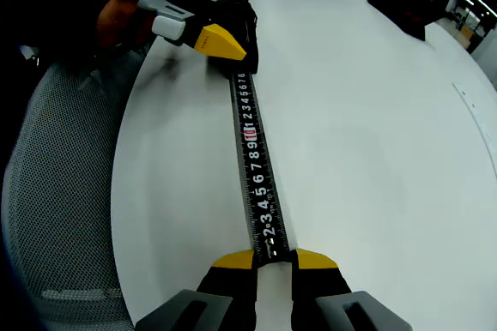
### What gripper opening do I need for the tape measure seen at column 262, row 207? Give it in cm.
I'd say 2.2 centimeters.

